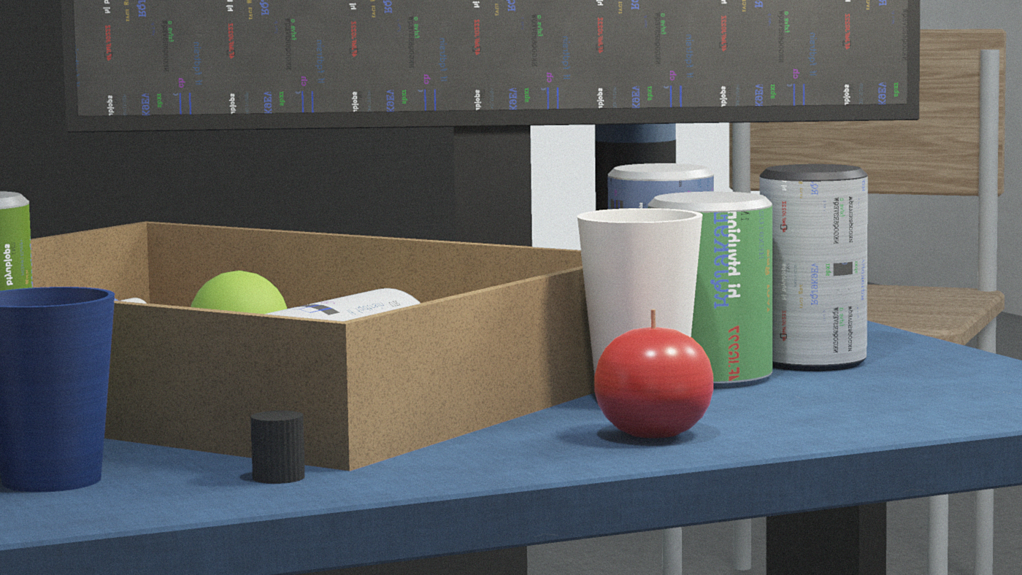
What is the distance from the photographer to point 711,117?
1.67m

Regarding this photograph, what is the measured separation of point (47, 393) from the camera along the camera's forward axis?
113.5 centimetres

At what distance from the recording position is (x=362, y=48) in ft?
5.47

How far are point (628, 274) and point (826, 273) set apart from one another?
0.18 meters

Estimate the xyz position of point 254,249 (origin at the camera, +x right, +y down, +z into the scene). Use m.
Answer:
(-0.172, -0.025, 1.579)

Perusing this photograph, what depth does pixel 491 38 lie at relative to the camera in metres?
1.66

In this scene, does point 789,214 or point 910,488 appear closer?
point 910,488

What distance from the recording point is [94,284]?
1.59 m

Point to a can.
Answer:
(818, 265)

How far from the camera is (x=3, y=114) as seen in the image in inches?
78.89

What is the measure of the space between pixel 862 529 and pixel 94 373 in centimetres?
181.8

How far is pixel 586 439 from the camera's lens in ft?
4.10

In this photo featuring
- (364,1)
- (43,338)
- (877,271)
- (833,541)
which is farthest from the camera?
(877,271)

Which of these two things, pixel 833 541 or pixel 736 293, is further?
pixel 833 541

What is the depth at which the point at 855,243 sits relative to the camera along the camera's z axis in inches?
56.40

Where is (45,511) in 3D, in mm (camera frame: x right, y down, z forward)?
(-219, 106, 1106)

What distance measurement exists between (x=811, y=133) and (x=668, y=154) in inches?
72.73

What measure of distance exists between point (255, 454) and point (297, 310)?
12.2 cm
